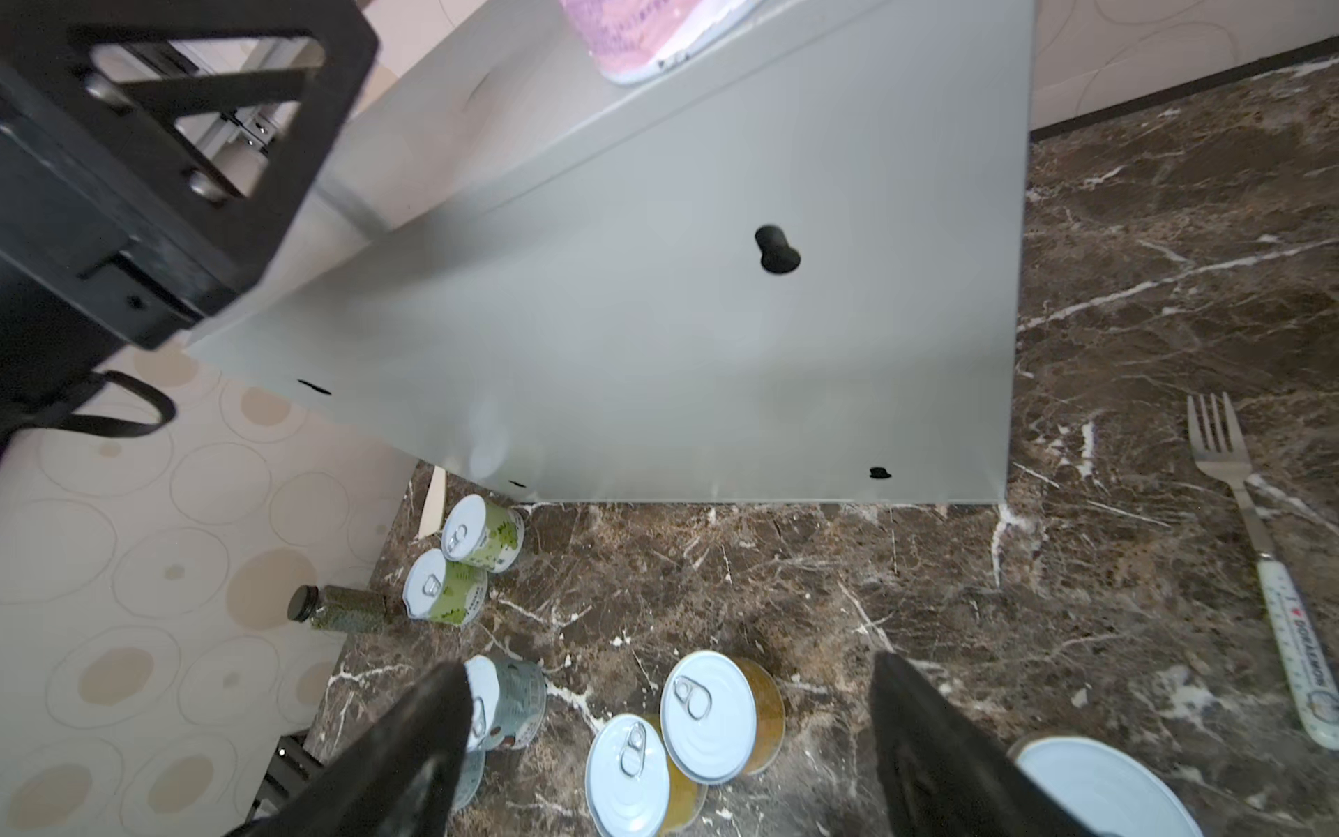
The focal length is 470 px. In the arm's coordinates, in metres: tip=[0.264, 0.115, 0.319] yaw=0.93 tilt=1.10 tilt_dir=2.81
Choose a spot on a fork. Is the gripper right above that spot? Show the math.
Fork: at (1220, 451)
Where the gripper would land: (897, 708)
Error right in the picture ≈ 0.221 m
Error up in the picture ≈ 0.126 m
Picture right, in the arm's axes = (cos(yaw), sin(yaw)) = (cos(0.93), sin(0.93)) = (0.598, 0.802)
Picture up, in the arm's axes = (-sin(yaw), cos(yaw)) = (-0.802, 0.598)
Move = error right * picture right + error up * picture up = 0.221 * (0.598, 0.802) + 0.126 * (-0.802, 0.598) = (0.031, 0.253) m
New position = tip + move = (0.264, 0.115) + (0.031, 0.253) = (0.295, 0.368) m
Distance to move = sqrt(0.031^2 + 0.253^2) = 0.255 m
Lined up (within 0.02 m)? 0.255 >= 0.02, so no
